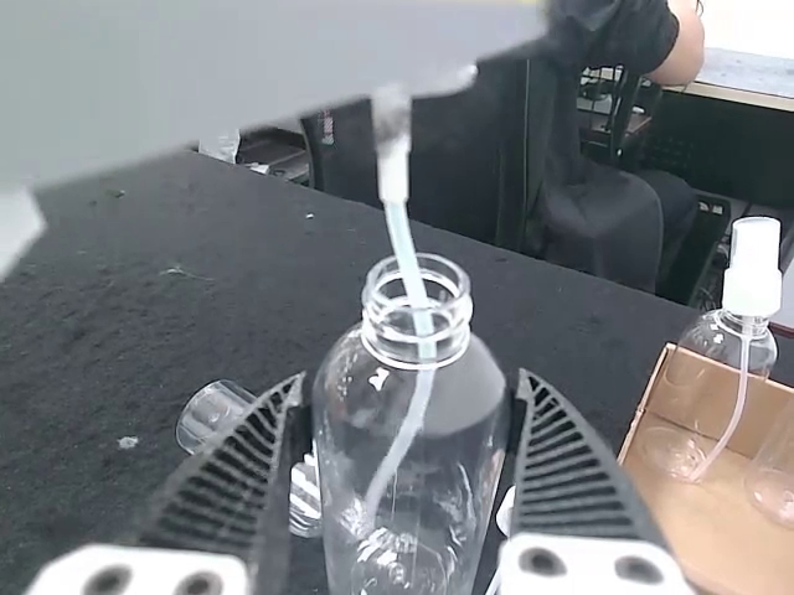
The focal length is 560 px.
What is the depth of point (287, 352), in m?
0.353
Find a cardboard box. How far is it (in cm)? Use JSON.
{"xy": [732, 550], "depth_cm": 26.1}
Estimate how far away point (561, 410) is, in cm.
11.3
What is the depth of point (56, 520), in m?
0.258
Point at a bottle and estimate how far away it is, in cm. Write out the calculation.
Position in the image: (414, 542)
Edges: (314, 424), (506, 424)
Apparent span = 506 − 314 = 192 px
Real span ≈ 4.2 cm
Depth = focal length × real span ÷ apparent span = 560 × 4.2 ÷ 192 = 12.2 cm
